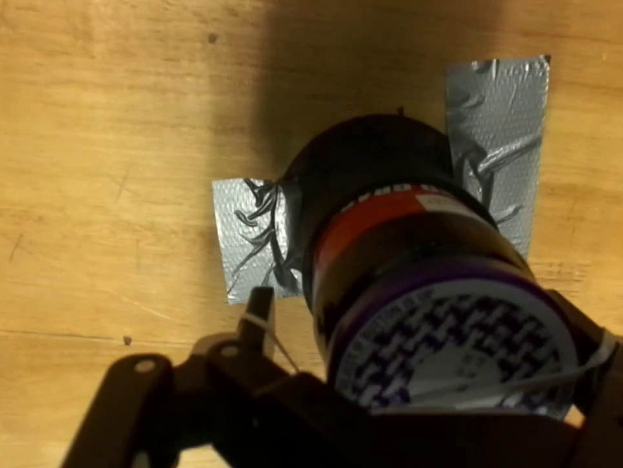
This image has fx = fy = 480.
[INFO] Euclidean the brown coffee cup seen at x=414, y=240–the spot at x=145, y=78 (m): 0.150
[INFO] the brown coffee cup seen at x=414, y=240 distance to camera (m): 0.144
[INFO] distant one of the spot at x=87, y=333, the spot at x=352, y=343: spot at x=87, y=333
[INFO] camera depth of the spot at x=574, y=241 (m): 0.258
